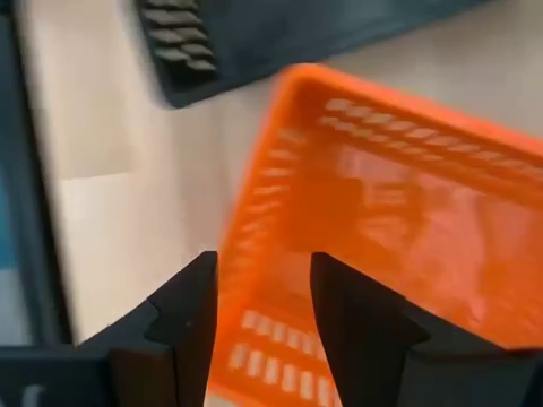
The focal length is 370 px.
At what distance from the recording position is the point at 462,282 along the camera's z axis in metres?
0.173

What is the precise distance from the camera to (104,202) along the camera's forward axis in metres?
0.175

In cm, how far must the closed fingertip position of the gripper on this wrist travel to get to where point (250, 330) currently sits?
7.4

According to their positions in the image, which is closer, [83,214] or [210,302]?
[210,302]

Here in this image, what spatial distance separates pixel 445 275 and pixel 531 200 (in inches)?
1.83

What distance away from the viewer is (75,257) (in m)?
0.182

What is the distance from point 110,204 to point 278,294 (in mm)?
94

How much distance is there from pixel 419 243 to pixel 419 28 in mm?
92

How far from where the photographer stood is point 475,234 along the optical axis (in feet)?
0.556

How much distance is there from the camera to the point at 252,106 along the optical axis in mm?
163

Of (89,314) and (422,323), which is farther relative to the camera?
(89,314)

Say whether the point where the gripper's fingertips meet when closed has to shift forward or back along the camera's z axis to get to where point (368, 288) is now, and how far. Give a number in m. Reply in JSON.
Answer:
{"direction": "back", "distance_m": 0.030}

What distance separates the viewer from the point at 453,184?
6.54 inches

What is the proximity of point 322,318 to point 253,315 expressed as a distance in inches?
3.52

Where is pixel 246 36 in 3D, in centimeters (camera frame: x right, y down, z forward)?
(-1.2, -7.4, 16.2)

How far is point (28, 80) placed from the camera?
0.172 m

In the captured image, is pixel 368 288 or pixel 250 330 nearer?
pixel 368 288

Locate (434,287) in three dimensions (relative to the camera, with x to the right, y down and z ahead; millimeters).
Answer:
(74, 38, 174)

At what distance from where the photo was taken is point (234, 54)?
0.534 feet

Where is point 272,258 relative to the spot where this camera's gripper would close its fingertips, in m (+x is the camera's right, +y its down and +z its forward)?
(0.000, 0.007, 0.066)

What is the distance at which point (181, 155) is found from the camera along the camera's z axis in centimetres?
16.9

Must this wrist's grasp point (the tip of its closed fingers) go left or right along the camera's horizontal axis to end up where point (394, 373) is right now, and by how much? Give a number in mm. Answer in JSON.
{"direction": "right", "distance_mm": 21}

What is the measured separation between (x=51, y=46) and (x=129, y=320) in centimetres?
16.6

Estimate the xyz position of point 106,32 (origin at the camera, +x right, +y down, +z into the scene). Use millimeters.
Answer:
(-77, -80, 164)

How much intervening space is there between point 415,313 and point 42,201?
0.184m
